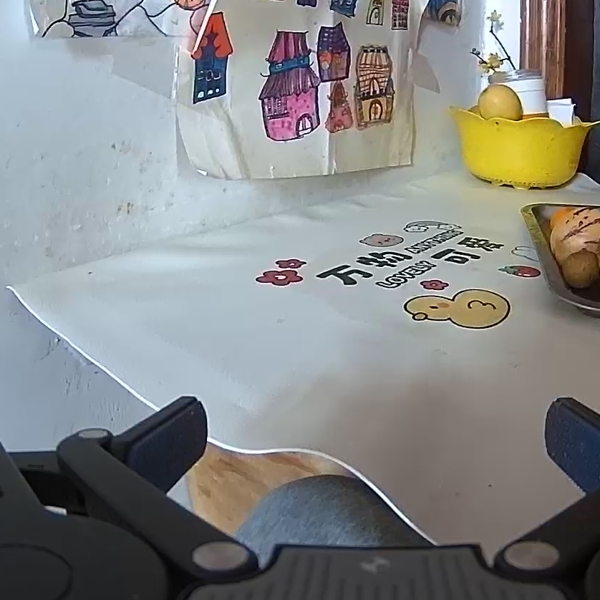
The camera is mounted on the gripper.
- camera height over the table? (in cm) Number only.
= 13.0
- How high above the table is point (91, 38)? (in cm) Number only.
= 17.6
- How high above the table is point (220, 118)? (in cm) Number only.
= 10.1
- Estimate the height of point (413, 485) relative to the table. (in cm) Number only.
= 0.0
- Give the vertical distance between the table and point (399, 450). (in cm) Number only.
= 0.0
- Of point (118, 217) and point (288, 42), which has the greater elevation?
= point (288, 42)
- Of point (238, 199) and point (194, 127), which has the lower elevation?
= point (238, 199)
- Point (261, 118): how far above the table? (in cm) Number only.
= 9.8
